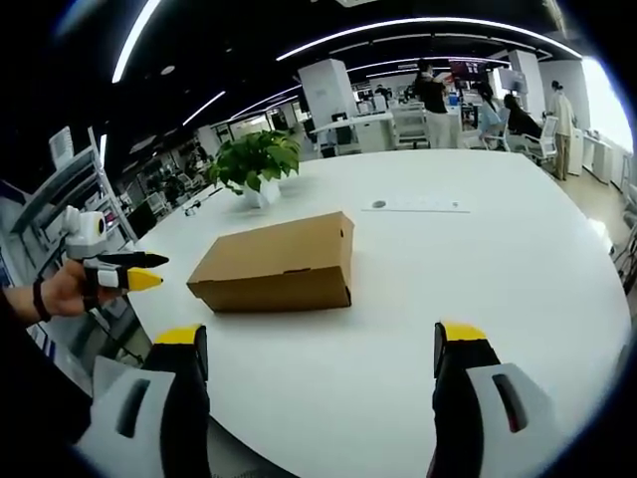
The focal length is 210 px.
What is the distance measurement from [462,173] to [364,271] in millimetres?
527

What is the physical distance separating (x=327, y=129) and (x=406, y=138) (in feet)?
4.208

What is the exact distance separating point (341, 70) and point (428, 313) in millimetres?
5851

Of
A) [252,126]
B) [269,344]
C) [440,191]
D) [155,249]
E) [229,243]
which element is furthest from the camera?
[252,126]

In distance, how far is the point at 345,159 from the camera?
1.004 meters

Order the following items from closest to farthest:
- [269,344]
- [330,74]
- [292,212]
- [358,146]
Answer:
[269,344], [292,212], [358,146], [330,74]

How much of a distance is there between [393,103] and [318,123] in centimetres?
205.4

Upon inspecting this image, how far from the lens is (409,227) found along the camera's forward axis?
17.13 inches

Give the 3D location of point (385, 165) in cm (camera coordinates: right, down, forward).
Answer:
(26.9, -28.3, 79.3)

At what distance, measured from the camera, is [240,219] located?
0.755 meters

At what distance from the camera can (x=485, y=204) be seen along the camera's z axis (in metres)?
0.410

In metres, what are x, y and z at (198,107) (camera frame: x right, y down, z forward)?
(-3.350, -3.556, 4.304)

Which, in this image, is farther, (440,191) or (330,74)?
(330,74)

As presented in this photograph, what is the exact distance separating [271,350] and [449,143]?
2.815 metres

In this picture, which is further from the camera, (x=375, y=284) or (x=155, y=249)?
(x=155, y=249)

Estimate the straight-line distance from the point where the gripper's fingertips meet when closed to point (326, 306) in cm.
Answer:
20.1

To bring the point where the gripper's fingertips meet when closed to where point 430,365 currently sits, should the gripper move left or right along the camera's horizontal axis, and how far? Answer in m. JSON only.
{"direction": "right", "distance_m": 0.127}

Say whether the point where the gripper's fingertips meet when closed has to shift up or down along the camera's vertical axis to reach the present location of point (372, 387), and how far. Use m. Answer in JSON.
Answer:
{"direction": "down", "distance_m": 0.130}

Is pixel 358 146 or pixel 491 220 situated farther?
pixel 358 146

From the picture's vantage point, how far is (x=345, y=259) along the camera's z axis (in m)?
0.300

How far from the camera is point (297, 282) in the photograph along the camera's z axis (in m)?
0.288

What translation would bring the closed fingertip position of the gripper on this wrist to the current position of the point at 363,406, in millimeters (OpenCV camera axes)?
(41, 147, 54)

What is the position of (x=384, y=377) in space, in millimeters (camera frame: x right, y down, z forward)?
(80, 176, 206)

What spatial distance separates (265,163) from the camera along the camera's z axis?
0.672 m

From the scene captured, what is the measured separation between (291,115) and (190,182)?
3.322m

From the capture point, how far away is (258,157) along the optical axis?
0.655 meters

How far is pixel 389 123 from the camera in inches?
111.42
